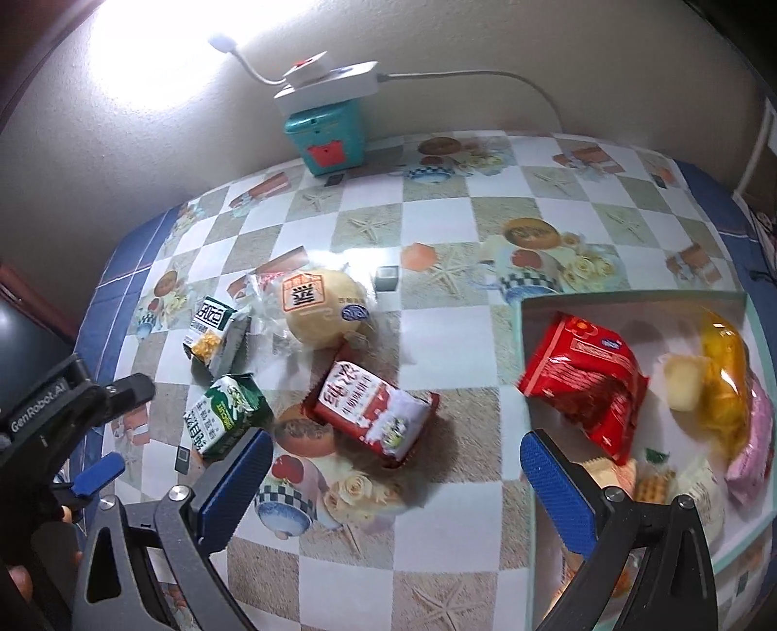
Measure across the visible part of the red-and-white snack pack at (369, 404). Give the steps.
Physical size ~ 6.9 cm
Edges: (325, 378), (419, 435)
Size in pixels = sqrt((419 - 325)**2 + (435 - 378)**2) = 110 px
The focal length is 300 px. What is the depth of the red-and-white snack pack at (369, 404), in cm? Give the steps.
Depth = focal length * physical size / size in pixels = 300 * 6.9 / 110 = 18.8 cm
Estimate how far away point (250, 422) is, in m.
0.200
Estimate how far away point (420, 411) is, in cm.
16.9
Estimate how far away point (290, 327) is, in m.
0.194
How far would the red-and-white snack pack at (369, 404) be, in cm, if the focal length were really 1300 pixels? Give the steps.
Depth = focal length * physical size / size in pixels = 1300 * 6.9 / 110 = 81.5 cm
